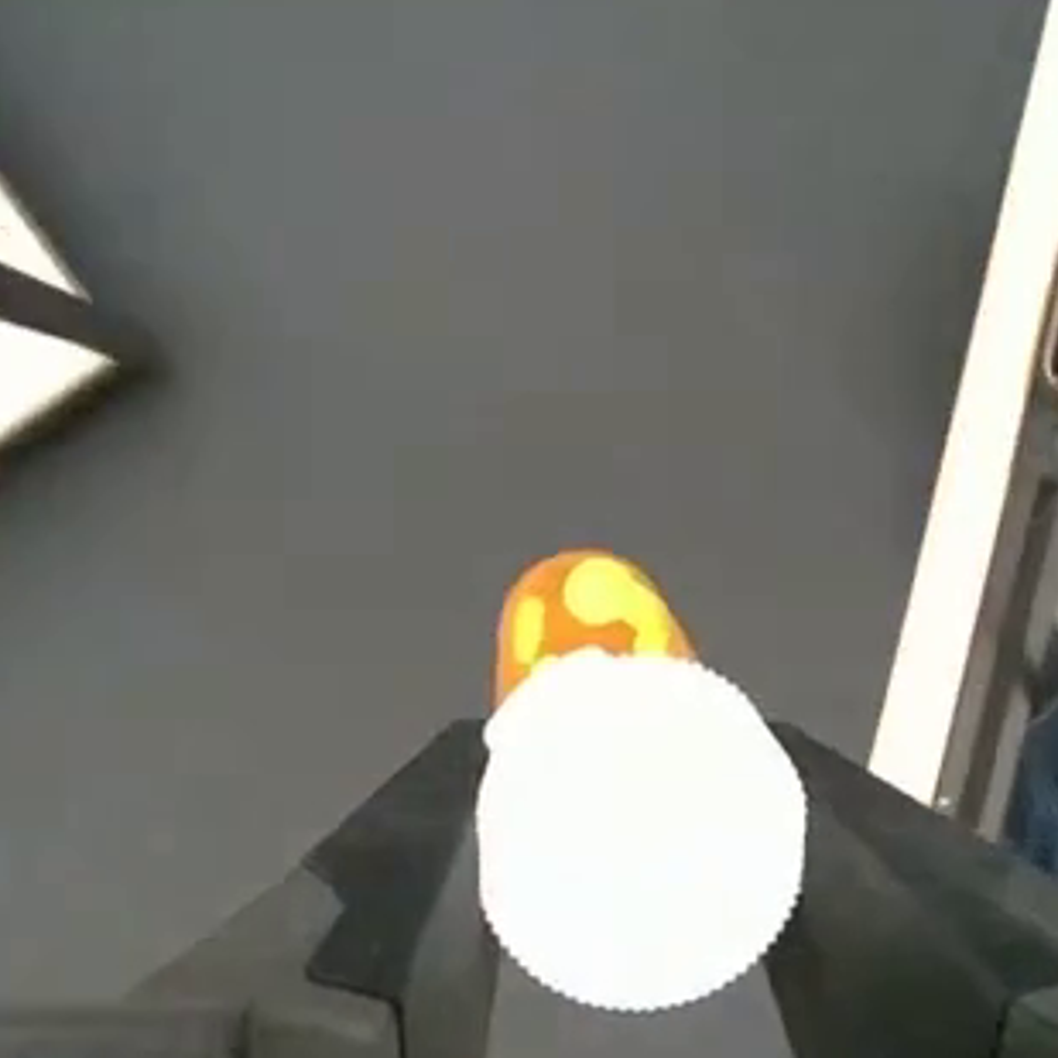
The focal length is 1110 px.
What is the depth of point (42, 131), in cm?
23.1
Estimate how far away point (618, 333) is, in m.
0.252
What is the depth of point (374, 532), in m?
0.250
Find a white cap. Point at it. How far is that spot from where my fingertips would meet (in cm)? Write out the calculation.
Where the fingertips would meet: at (615, 773), depth ≈ 11.0 cm
White cap: at (645, 802), depth ≈ 8.4 cm
Forward = object depth − fingertip depth = 8.4 − 11.0 = -2.6 cm
Right of the fingertips ≈ 0.0 cm
Down from the fingertips ≈ -0.2 cm
Total distance = √(forward² + right² + down²) = √((-2.6)² + 0.0² + (-0.2)²) = 2.6 cm
